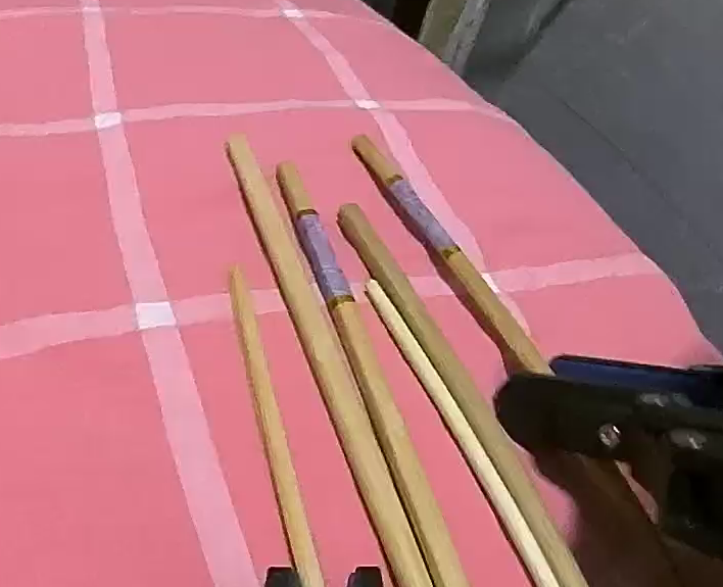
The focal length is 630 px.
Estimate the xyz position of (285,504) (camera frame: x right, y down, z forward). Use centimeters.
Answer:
(-1.6, 4.5, 12.7)

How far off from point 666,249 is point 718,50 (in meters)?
0.272

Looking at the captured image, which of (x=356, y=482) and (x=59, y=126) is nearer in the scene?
(x=356, y=482)

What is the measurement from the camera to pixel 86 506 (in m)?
0.115

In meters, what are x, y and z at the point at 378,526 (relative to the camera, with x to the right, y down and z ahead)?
(0.004, 0.050, 0.130)

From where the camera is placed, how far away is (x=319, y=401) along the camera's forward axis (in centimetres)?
15.0

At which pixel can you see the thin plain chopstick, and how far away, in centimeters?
(272, 414), 14.2 centimeters

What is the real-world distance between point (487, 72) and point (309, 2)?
0.675 meters

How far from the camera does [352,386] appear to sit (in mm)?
155

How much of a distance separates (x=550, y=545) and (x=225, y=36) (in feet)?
0.857

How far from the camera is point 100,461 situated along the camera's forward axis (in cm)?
12.3

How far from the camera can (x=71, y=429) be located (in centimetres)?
12.6

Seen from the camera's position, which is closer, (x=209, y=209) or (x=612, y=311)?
(x=209, y=209)

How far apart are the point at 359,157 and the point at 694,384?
141 millimetres

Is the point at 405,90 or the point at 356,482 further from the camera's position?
the point at 405,90

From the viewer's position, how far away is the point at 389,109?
268 millimetres

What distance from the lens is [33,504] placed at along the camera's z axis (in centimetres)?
11.1

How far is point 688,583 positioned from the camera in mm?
136
